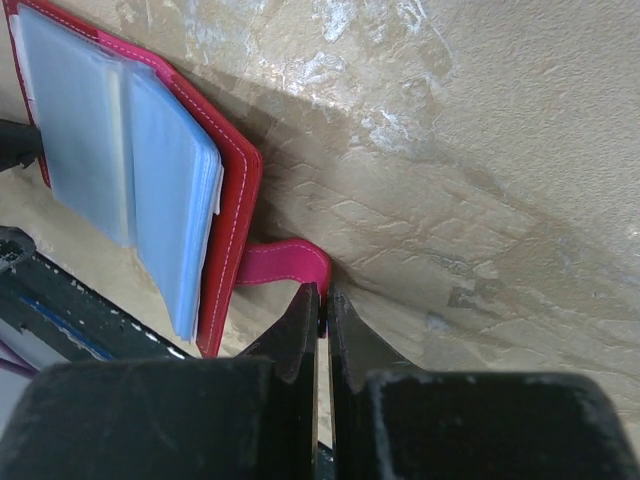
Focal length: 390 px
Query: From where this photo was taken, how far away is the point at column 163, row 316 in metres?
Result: 0.241
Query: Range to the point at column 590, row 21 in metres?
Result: 0.087
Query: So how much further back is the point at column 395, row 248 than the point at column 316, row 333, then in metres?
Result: 0.044
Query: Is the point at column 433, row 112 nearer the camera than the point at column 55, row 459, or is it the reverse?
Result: point at column 55, row 459
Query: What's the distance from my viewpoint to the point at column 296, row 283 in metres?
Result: 0.171
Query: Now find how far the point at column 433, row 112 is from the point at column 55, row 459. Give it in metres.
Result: 0.111
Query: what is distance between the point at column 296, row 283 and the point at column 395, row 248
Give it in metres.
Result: 0.052
